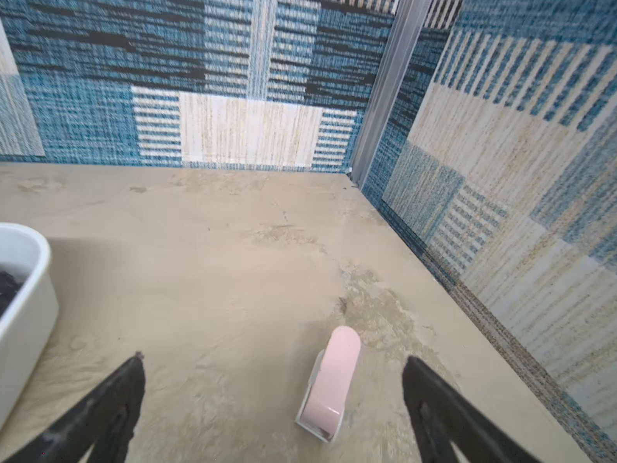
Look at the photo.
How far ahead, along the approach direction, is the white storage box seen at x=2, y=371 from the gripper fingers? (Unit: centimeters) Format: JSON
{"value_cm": 3.5}
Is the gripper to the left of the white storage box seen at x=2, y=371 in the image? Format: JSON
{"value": false}
